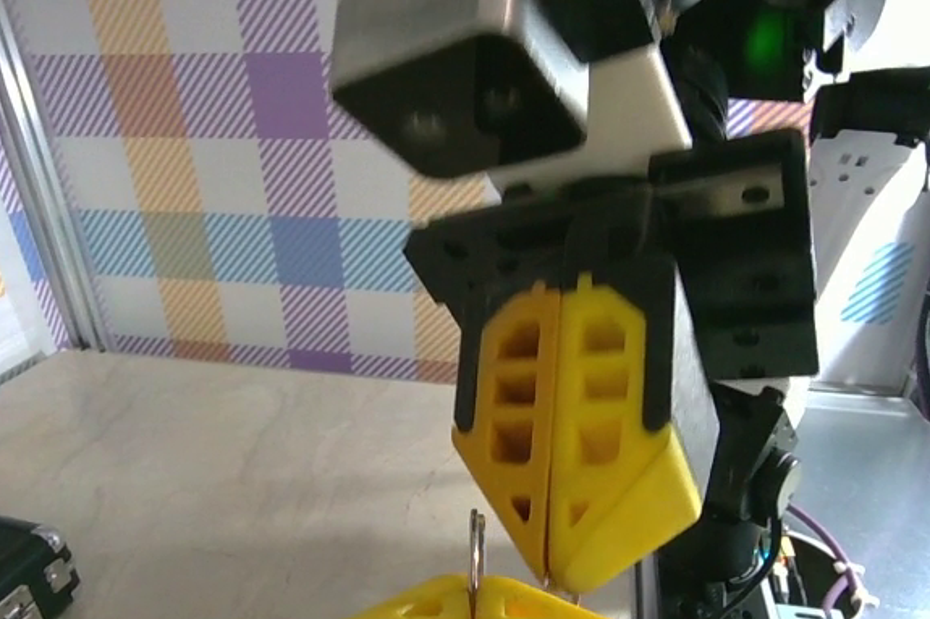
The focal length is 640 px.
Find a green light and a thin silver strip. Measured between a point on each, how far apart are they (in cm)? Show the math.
Green light: pixel (762, 52), depth ≈ 22.1 cm
Thin silver strip: pixel (62, 270), depth ≈ 82.1 cm
Offset in the image plane ≈ 63.3 cm
Depth offset = 82.1 − 22.1 = 60.0 cm
Straight-line distance = √(offset in the image plane² + depth offset²) = √(63.3² + 60.0²) = 87.2 cm
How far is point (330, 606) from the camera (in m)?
0.438
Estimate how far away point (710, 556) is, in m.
0.414
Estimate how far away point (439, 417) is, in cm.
65.4
